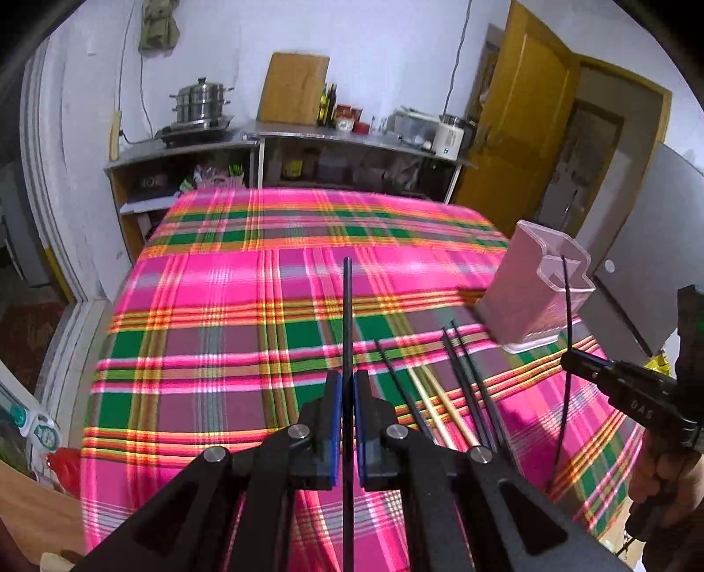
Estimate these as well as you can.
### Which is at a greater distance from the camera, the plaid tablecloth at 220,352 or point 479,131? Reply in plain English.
point 479,131

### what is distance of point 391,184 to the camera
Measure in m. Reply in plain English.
1.605 m.

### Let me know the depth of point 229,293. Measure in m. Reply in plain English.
I'd say 0.292 m.

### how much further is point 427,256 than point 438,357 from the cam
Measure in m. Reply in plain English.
Point 427,256 sits 0.156 m further back.

